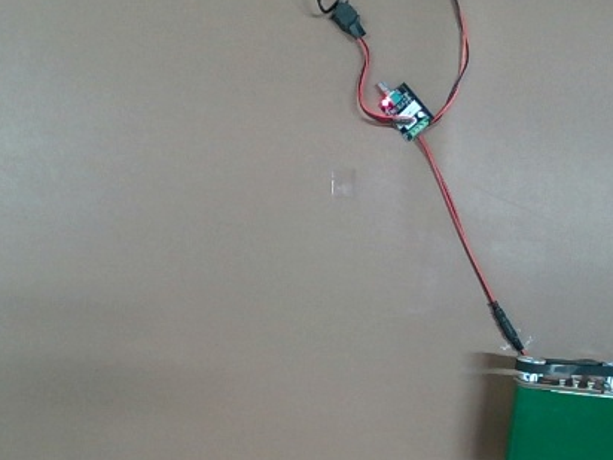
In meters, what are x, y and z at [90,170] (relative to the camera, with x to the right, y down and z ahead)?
(-0.219, -0.059, 0.589)

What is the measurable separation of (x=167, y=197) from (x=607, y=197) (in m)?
0.463

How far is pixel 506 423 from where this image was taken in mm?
609

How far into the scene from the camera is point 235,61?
596 mm

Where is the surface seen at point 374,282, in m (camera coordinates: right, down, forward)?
(0.071, 0.055, 0.602)

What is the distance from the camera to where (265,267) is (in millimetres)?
597

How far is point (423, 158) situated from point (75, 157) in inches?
13.97

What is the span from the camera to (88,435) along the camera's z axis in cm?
58.6

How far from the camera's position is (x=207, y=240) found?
1.949 feet

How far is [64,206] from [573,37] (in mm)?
552

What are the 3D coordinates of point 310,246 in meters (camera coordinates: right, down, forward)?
(0.004, 0.018, 0.599)

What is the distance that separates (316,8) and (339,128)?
0.401ft

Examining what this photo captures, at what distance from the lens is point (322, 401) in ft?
1.965

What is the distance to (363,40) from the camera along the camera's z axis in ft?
1.972

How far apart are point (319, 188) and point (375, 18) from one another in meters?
0.181

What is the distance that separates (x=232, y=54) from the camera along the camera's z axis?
1.955 feet

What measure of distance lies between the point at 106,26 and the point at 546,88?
17.86 inches

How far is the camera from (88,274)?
588mm
